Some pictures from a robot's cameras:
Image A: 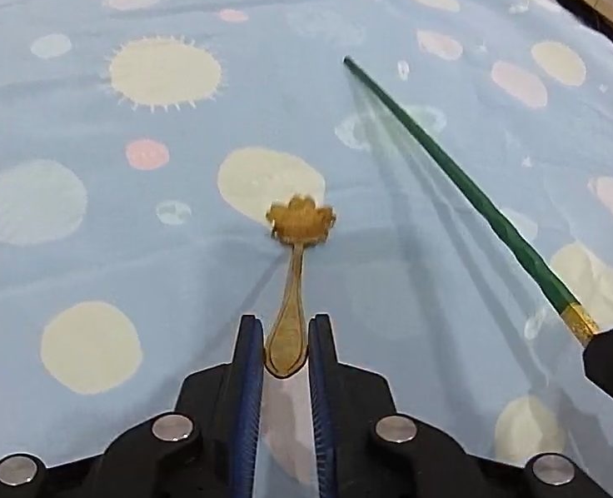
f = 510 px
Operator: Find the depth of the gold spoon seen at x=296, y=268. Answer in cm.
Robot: 20.3
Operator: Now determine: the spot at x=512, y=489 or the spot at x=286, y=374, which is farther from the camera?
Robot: spot at x=286, y=374
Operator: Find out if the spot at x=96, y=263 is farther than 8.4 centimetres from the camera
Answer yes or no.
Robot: yes
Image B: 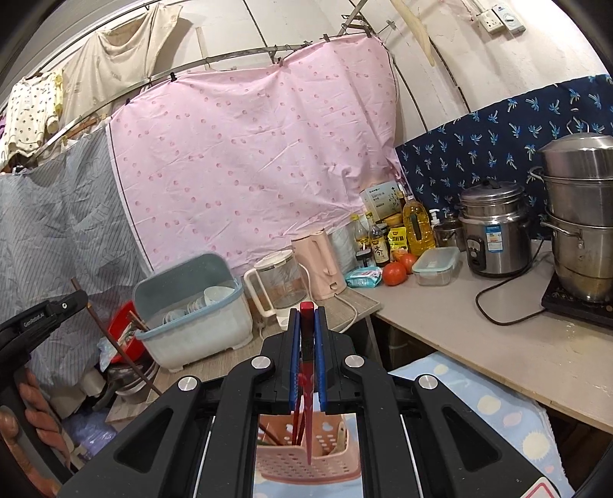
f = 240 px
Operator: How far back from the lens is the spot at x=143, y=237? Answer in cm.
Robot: 78.4
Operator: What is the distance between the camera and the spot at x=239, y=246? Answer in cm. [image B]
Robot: 91.8
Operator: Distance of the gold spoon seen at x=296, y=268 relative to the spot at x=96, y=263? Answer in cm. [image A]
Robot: 7.8
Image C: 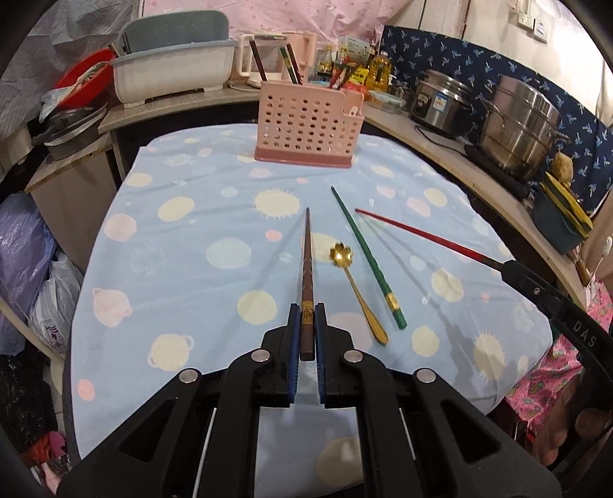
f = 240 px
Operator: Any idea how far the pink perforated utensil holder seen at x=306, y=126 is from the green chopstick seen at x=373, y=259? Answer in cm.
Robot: 25.2
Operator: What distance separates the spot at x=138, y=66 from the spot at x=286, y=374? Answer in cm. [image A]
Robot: 18.2
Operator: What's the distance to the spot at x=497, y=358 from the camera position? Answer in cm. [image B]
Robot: 32.4
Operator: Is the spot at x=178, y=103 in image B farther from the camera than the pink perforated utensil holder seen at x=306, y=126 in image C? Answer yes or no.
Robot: yes
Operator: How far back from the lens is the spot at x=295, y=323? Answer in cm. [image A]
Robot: 18.8
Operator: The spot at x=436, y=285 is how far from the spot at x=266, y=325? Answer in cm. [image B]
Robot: 59.3
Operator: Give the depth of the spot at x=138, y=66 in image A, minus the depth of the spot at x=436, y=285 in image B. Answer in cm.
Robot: -43.4
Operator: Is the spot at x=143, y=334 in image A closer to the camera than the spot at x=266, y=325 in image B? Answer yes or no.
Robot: yes
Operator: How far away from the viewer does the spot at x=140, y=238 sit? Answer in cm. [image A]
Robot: 19.4
